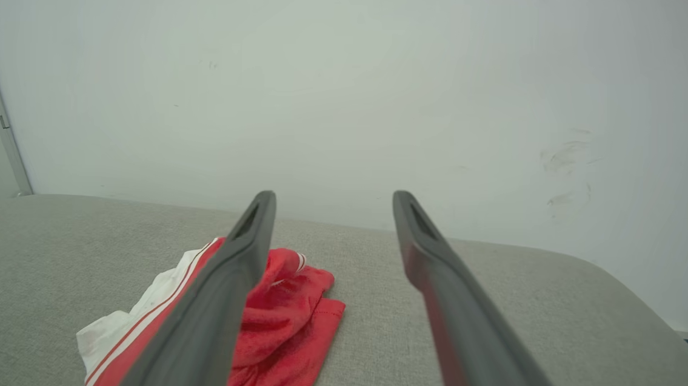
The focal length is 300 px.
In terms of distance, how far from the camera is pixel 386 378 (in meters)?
0.25

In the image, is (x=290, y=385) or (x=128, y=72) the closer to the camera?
(x=290, y=385)

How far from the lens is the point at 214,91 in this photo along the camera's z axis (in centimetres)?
63.8

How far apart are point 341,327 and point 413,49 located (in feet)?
1.65

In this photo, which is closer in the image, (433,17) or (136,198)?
(433,17)

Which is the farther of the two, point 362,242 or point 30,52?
point 30,52

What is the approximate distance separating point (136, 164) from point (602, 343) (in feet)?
3.09

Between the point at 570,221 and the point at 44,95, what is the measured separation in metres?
1.29

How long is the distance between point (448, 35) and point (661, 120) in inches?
17.01

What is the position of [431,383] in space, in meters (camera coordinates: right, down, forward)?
(0.073, 0.158, 0.250)

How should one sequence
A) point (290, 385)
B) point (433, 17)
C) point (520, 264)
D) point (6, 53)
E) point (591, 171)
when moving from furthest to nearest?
1. point (6, 53)
2. point (591, 171)
3. point (433, 17)
4. point (520, 264)
5. point (290, 385)

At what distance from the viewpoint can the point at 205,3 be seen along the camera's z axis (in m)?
0.57

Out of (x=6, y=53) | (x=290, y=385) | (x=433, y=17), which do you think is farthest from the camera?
(x=6, y=53)

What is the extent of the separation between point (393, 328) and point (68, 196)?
0.68m

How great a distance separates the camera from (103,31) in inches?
24.35

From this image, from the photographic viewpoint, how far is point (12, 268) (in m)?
0.33

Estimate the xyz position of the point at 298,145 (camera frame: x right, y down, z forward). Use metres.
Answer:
(-0.101, -0.107, 0.657)

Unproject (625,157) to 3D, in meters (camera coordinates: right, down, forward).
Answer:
(0.549, -0.070, 0.575)

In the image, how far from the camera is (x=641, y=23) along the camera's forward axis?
490mm

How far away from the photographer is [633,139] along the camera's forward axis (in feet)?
1.84

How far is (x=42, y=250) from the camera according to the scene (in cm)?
36.7

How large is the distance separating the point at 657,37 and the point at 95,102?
3.877 feet

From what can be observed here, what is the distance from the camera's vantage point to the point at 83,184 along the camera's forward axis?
789 millimetres
